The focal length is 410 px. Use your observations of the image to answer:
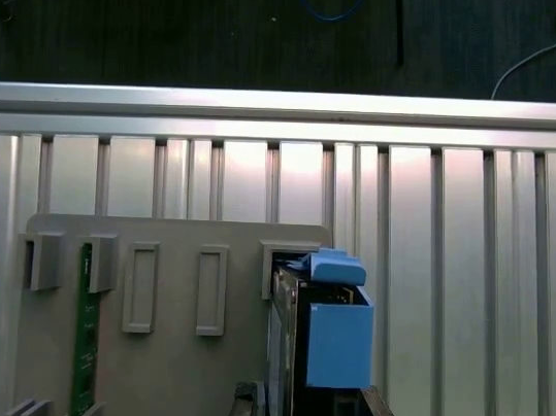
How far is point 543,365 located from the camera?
288 mm

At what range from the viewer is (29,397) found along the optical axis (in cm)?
26.2

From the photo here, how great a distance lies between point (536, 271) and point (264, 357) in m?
0.21

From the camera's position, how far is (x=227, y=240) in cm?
27.6

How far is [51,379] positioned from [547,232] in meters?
0.36

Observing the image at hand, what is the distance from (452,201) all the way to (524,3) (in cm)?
122.2

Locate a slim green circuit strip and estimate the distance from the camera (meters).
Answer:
(84,334), 0.249 meters

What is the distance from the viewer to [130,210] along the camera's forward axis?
28.2cm

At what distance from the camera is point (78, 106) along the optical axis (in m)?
0.29

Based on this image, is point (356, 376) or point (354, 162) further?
point (354, 162)

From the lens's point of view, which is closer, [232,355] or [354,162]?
[232,355]

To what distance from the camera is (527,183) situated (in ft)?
0.98

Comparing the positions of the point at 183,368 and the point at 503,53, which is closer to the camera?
the point at 183,368

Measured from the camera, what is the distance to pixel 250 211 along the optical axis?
0.29 m

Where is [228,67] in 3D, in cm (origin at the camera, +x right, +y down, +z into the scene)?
(-13.4, -38.0, 111.9)

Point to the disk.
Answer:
(332,349)

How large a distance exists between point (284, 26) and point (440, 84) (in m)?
0.47

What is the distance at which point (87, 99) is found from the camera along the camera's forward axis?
0.947 feet

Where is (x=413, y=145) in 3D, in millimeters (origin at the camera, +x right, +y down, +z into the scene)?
(99, -45, 299)
